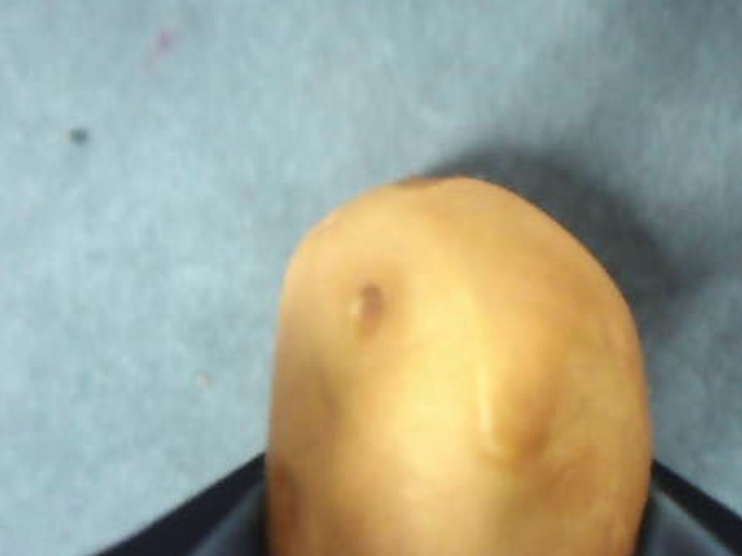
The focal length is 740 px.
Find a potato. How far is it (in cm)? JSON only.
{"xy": [459, 443], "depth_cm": 8.6}
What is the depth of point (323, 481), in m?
0.093
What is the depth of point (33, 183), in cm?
14.8
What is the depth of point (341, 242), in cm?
10.2
